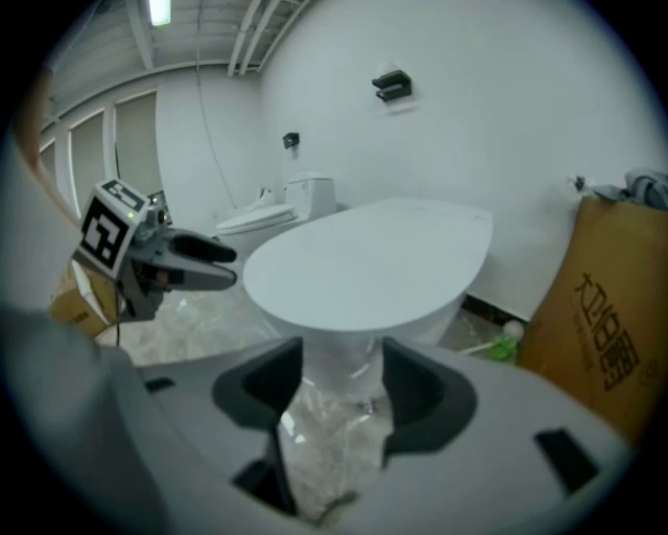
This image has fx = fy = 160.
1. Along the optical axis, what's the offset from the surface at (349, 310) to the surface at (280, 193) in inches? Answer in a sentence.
Taking the surface at (349, 310) as the reference, the surface at (280, 193) is farther away by 75.3 inches.
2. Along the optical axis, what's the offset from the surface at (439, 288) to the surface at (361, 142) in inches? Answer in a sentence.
Taking the surface at (439, 288) as the reference, the surface at (361, 142) is farther away by 26.9 inches.
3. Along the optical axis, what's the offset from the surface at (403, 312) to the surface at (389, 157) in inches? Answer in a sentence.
Taking the surface at (403, 312) as the reference, the surface at (389, 157) is farther away by 23.9 inches.
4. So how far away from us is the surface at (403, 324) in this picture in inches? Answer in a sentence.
The z-distance from the camera to the surface at (403, 324) is 4.3 inches.
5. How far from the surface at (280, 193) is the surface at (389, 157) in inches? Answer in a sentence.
The distance of the surface at (389, 157) from the surface at (280, 193) is about 69.0 inches.
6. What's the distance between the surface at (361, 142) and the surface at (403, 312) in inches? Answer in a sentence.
The vector from the surface at (361, 142) to the surface at (403, 312) has a length of 40.8 inches.
